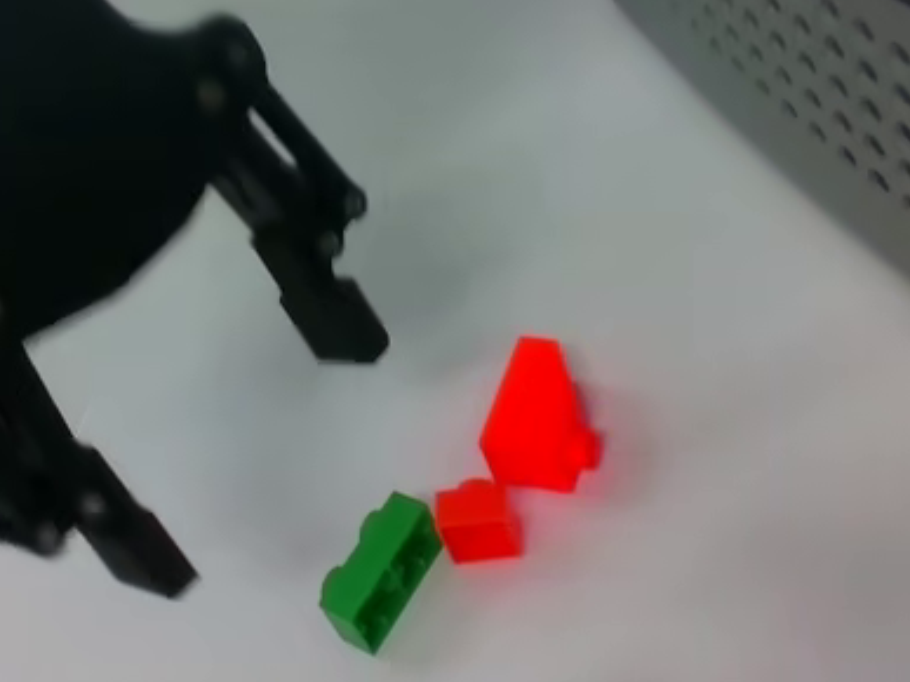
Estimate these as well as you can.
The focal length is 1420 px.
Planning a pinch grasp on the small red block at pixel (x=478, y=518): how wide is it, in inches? approx. 0.7 inches
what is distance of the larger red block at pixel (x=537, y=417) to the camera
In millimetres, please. approx. 312 millimetres
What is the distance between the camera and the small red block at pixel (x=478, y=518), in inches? approx. 11.9 inches
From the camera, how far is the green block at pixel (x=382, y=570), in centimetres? approx. 30.1 centimetres
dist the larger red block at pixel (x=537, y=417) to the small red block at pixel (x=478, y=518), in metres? approx. 0.027 metres
